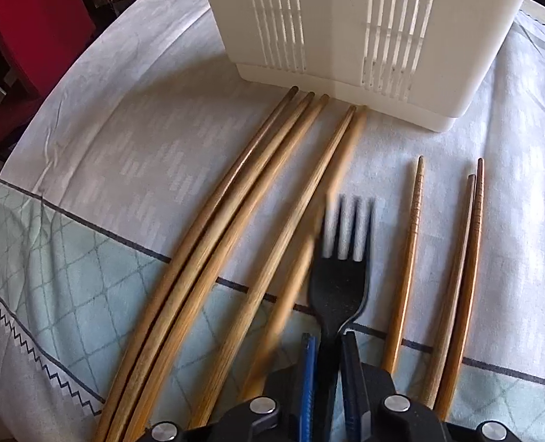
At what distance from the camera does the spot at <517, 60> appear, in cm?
about 16.6 cm
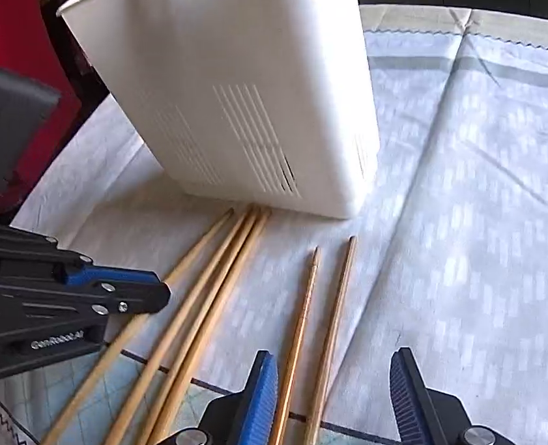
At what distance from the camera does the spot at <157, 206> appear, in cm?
about 28.9 cm
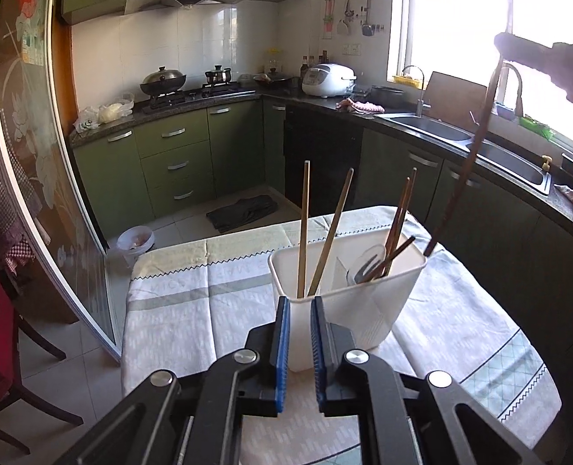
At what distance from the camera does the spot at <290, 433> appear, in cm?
about 23.5 cm
